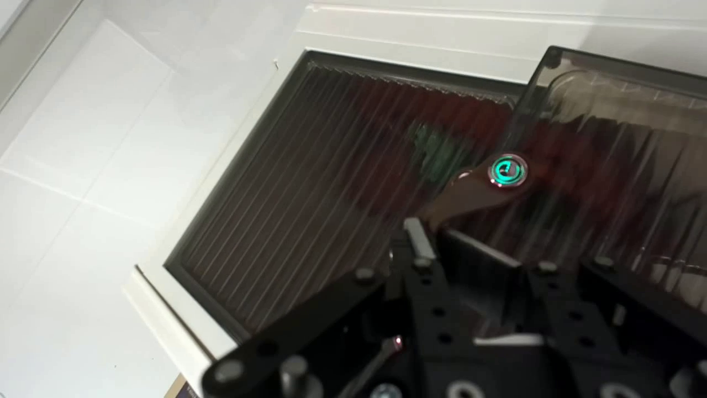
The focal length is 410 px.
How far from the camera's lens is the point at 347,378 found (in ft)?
0.370

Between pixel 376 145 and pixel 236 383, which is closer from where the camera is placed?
pixel 236 383

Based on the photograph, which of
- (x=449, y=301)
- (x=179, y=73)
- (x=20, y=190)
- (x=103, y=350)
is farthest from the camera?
(x=20, y=190)

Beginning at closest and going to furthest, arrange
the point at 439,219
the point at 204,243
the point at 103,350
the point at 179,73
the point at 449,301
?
the point at 449,301 < the point at 439,219 < the point at 204,243 < the point at 103,350 < the point at 179,73

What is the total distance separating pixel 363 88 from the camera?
28.5 centimetres

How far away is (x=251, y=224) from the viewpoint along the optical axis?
286 millimetres

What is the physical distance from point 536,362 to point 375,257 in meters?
0.144

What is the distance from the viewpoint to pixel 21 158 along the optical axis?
1.450m

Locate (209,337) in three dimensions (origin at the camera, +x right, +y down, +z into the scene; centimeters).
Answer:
(-9.3, 8.7, 25.8)

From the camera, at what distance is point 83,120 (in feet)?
4.237

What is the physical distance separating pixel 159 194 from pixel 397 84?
0.759m

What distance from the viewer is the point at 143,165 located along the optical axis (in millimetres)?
962

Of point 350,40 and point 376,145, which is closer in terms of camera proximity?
point 376,145

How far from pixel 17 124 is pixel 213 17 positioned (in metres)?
1.134

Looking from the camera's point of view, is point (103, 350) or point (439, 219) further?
point (103, 350)

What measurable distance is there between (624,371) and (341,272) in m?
0.167

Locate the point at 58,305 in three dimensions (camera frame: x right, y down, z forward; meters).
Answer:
(-0.667, 0.236, 0.911)

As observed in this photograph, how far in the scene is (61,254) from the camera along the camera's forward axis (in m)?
0.996

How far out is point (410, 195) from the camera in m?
0.231

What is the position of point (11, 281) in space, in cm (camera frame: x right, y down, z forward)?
(-91.9, 21.6, 108.6)

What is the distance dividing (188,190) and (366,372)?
10.31 inches

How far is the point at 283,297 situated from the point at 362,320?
5.42 inches

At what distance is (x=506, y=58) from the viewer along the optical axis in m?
0.222
